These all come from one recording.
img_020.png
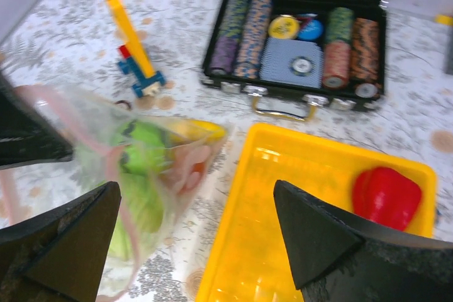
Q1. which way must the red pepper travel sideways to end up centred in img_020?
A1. left

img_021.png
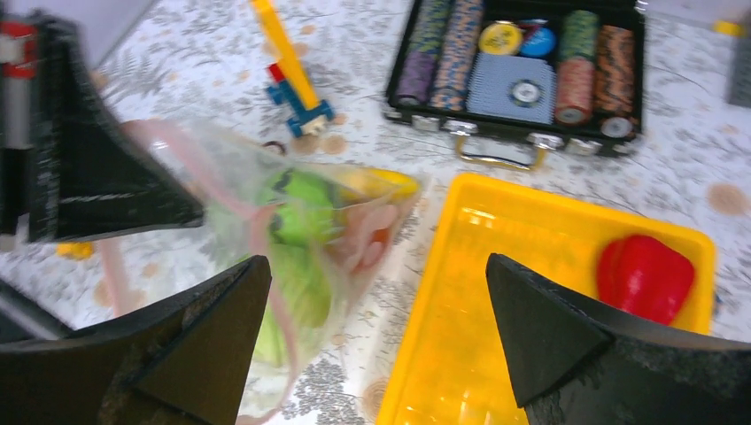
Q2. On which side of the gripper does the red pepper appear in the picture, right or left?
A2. right

